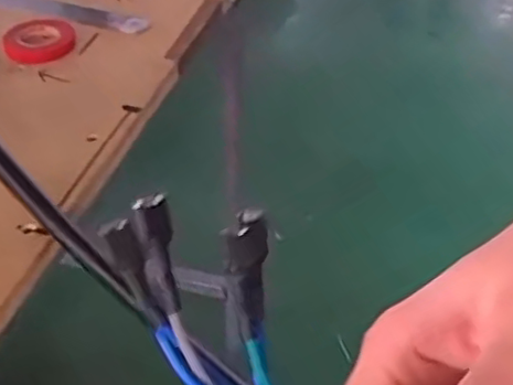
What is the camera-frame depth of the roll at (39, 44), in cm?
62.5
